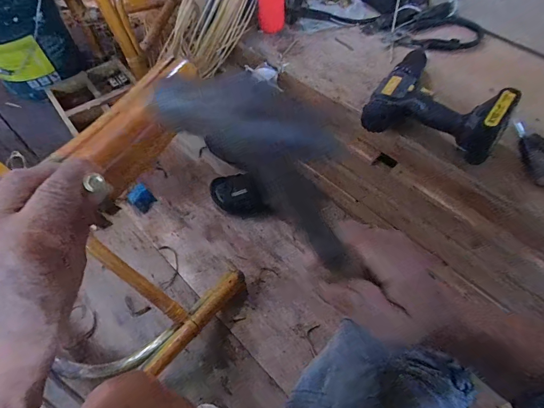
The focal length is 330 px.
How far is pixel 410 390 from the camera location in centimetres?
35.2

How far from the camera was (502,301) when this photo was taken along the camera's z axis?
630 mm

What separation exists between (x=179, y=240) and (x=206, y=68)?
417 mm

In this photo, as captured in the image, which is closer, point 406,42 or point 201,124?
point 406,42

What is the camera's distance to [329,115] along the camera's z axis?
0.660m

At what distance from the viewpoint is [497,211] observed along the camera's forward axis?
54.3cm

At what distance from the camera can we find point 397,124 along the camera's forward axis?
1.919ft

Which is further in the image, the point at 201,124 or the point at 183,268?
the point at 201,124

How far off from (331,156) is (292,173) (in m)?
0.135

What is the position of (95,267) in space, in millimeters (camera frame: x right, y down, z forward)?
(-408, 147, 764)

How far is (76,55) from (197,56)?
0.620 metres

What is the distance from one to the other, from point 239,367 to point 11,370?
0.562m

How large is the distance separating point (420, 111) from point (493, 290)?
372mm

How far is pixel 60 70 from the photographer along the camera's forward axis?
1.059 metres

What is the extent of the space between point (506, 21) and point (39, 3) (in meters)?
1.129

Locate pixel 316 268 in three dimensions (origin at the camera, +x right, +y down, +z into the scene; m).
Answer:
(0.106, 0.154, 0.794)

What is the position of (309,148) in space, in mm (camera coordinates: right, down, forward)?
(84, -127, 751)

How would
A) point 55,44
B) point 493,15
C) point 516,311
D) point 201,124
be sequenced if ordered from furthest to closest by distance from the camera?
point 55,44
point 201,124
point 493,15
point 516,311

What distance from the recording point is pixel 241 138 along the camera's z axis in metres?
0.851

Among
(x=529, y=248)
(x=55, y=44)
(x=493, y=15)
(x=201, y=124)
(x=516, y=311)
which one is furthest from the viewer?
(x=55, y=44)

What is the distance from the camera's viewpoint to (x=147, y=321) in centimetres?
73.3

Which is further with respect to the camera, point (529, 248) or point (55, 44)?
point (55, 44)

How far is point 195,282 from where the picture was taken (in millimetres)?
778
